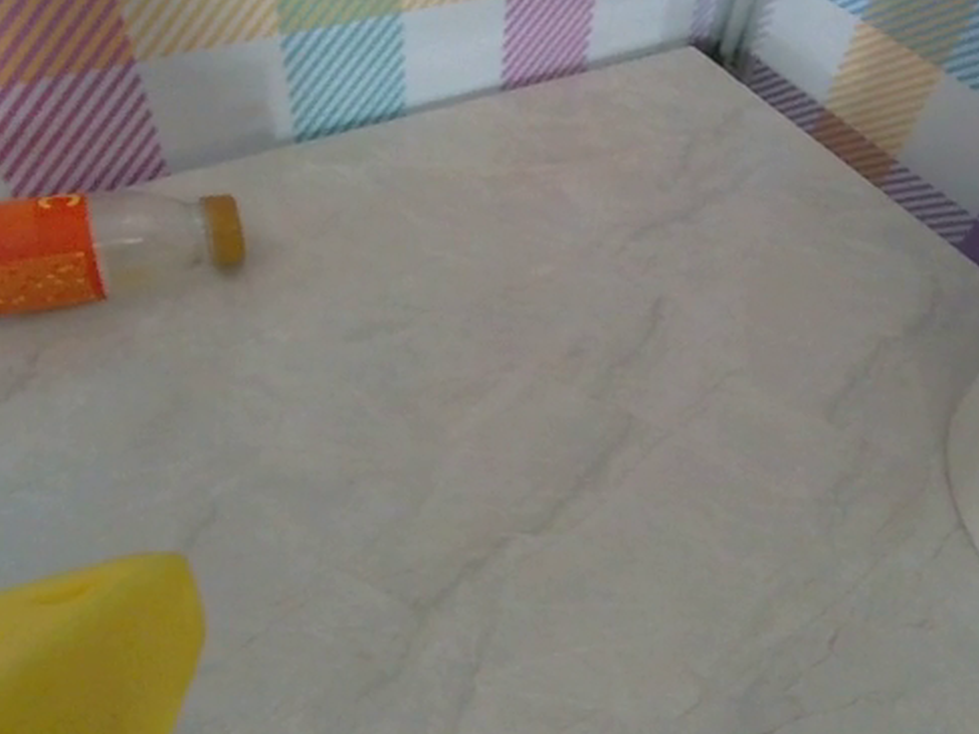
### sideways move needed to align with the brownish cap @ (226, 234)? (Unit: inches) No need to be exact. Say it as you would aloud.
left by eight inches

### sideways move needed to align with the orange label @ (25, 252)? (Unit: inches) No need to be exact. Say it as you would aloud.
left by eleven inches

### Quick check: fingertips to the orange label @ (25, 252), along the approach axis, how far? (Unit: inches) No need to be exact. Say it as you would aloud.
twelve inches

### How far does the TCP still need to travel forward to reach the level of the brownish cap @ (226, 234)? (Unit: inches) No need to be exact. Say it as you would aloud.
fourteen inches

